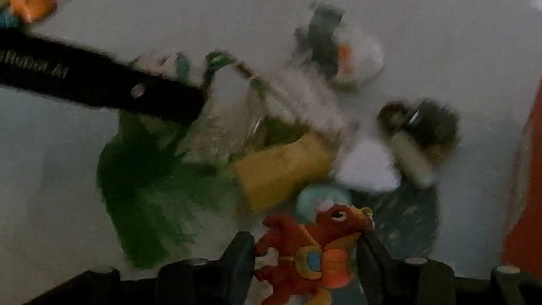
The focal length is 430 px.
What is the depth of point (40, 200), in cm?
36.9
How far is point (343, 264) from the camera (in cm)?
12.3
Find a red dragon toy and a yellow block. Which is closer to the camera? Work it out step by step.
Red dragon toy: at (314, 260), depth ≈ 12.3 cm
Yellow block: at (272, 175), depth ≈ 33.4 cm
Comparison: 12.3 < 33.4
Answer: red dragon toy
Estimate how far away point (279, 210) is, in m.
0.35
